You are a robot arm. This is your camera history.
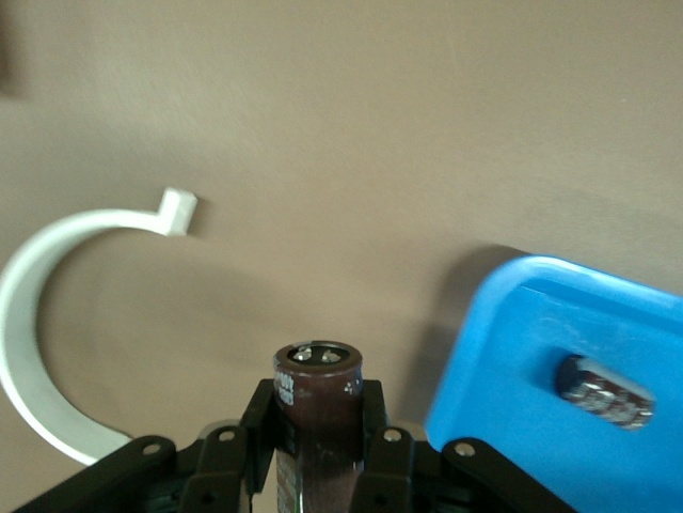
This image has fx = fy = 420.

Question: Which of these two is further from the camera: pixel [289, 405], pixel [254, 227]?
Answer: Farther: pixel [254, 227]

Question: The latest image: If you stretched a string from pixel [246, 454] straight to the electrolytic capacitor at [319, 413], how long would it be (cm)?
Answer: Roughly 2.7 cm.

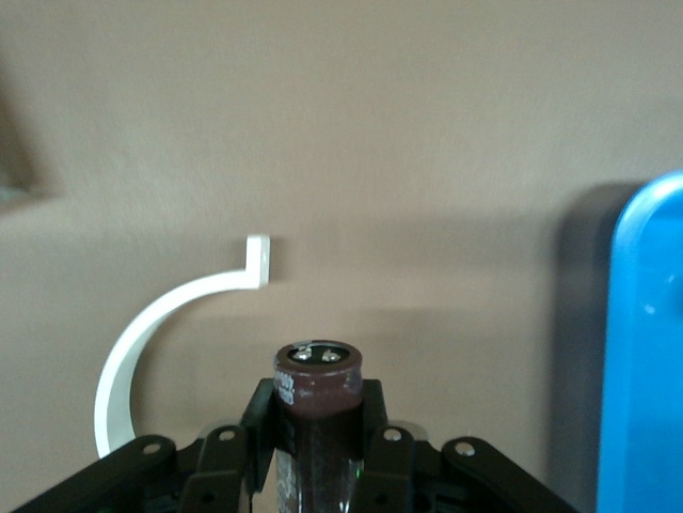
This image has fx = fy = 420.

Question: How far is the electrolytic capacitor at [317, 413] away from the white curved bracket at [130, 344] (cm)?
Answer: ~13.0 cm

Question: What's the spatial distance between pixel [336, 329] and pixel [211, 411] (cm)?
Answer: Roughly 8.7 cm.

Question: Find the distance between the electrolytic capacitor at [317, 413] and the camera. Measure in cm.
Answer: 13.0 cm, roughly.

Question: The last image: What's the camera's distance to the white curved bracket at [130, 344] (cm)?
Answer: The white curved bracket at [130, 344] sits about 21.1 cm away.

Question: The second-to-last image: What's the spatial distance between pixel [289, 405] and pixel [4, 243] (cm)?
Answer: They're about 24.6 cm apart.

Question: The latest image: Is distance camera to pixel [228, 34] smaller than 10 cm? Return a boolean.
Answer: False

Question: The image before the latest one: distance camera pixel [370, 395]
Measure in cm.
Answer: Roughly 14.6 cm.

